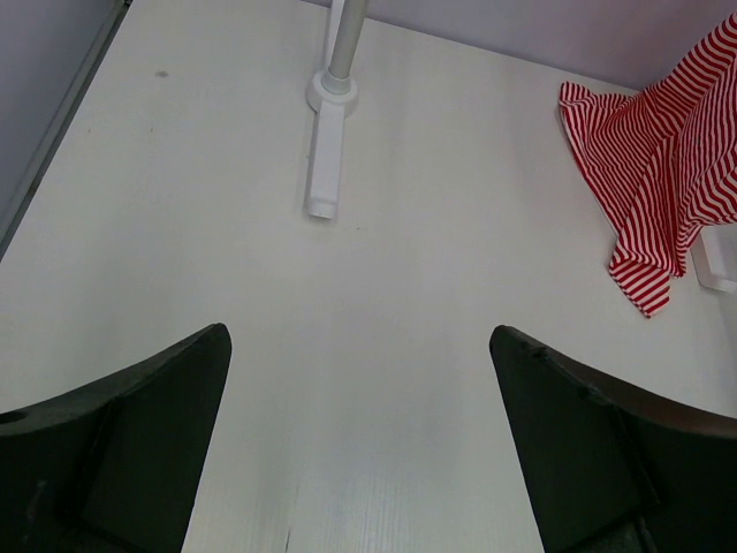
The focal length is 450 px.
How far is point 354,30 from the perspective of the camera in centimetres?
46.7

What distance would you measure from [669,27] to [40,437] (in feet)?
2.745

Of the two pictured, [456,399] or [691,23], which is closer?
[456,399]

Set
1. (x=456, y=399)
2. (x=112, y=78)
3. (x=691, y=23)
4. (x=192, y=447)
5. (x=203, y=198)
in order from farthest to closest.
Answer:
(x=691, y=23), (x=112, y=78), (x=203, y=198), (x=456, y=399), (x=192, y=447)

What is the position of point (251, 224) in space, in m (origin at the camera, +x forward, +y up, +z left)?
(0.461, 0.058, 0.122)

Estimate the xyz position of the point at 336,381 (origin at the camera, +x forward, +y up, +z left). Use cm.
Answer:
(41.1, -9.3, 3.1)

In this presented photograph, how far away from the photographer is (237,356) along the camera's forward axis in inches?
15.80

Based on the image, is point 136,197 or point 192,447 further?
point 136,197

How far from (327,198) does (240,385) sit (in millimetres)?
206

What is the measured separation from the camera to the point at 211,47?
55.3 cm

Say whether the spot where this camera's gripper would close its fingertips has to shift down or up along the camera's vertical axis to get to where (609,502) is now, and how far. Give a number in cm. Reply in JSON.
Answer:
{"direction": "down", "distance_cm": 2.1}

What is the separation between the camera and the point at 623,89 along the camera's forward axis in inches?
28.23

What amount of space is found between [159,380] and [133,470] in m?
0.019

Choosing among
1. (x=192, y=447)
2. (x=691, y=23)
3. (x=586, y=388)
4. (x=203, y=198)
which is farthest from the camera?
(x=691, y=23)

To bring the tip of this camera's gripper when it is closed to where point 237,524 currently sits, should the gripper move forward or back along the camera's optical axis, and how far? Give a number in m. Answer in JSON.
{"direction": "forward", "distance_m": 0.197}

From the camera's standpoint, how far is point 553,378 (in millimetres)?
106

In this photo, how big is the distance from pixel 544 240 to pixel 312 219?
278 millimetres

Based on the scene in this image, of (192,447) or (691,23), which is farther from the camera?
(691,23)

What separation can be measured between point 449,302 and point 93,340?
33.4 centimetres

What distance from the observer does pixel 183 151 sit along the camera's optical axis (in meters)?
0.481

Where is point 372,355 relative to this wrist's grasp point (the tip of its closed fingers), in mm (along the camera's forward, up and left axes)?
(281, -52, -4)

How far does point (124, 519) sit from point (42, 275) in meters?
0.394

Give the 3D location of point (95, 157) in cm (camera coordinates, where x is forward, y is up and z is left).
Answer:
(45.4, 12.6, 28.1)

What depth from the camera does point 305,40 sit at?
0.597m

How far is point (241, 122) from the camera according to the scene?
1.686ft

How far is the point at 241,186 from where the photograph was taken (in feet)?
1.567

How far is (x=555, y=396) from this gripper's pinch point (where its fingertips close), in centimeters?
6.4
